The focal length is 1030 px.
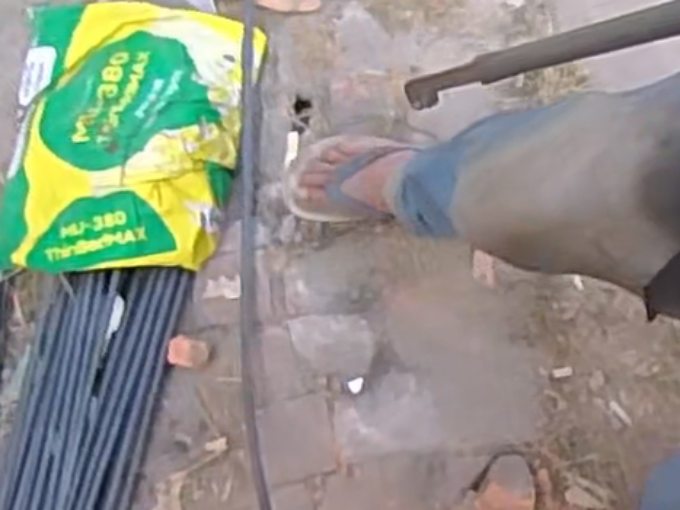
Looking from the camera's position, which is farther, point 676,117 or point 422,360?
point 422,360

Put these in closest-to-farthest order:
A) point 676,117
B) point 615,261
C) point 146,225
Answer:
point 676,117 < point 615,261 < point 146,225

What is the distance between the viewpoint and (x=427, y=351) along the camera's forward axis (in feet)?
4.16

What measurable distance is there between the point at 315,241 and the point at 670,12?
0.66 m

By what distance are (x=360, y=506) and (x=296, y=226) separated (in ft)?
1.15

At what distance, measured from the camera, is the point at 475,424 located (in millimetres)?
1243

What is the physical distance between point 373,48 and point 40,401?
2.000 feet

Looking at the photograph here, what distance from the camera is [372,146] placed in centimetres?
121.3

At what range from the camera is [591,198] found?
0.66 meters

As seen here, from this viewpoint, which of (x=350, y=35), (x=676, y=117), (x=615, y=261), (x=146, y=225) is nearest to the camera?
(x=676, y=117)

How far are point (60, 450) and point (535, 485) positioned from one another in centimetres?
57.0

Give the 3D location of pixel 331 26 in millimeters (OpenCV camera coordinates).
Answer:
(-11, -305, 1374)

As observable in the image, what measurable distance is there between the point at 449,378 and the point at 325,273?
0.20 m

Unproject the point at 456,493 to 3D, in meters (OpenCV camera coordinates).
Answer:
(0.139, 0.282, 1.221)

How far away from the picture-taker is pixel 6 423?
1.30 meters

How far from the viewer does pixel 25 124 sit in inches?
52.81

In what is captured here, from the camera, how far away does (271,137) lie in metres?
1.34

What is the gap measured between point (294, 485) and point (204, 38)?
0.58 m

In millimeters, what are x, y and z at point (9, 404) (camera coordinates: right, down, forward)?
(-400, 181, 1306)

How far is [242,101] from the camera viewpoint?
1337mm

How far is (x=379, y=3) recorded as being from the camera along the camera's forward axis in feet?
4.53

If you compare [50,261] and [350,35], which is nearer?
[50,261]

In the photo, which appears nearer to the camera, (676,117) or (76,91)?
(676,117)
